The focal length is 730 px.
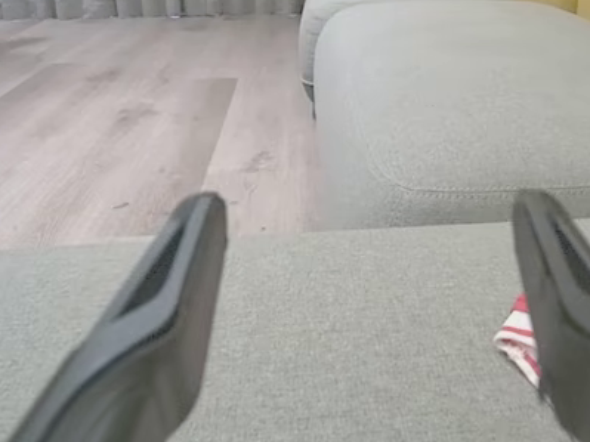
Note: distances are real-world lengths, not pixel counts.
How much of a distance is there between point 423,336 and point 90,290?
0.646ft

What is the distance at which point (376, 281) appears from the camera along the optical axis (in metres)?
0.408

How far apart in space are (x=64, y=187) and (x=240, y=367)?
1.341 meters

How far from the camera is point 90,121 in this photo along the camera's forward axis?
6.690 feet

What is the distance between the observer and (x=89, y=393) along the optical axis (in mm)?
74

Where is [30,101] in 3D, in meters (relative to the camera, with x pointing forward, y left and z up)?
(2.235, 0.795, 0.367)

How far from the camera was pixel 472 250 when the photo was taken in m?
0.443

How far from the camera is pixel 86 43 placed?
3.056 meters

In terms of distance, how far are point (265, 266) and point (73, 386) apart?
0.361 m

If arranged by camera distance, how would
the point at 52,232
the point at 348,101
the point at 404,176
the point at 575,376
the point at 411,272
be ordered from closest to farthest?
the point at 575,376 → the point at 411,272 → the point at 404,176 → the point at 348,101 → the point at 52,232

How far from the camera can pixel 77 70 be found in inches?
103.82

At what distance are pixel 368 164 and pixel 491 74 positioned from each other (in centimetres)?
25.4

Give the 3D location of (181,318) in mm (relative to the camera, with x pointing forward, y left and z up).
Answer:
(86, 13, -11)

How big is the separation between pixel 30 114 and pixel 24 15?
189.7 centimetres

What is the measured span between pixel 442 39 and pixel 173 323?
1.079 metres

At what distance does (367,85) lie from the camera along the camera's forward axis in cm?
95.3

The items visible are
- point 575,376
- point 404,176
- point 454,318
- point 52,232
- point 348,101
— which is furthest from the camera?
point 52,232

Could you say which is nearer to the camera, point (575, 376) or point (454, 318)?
point (575, 376)

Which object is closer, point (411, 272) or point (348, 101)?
point (411, 272)

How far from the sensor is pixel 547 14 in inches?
52.85

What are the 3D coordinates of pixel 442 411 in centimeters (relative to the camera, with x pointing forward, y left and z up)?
(30.0, -6.1, -7.8)

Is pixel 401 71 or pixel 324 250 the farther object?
pixel 401 71

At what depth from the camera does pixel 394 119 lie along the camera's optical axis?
31.41 inches
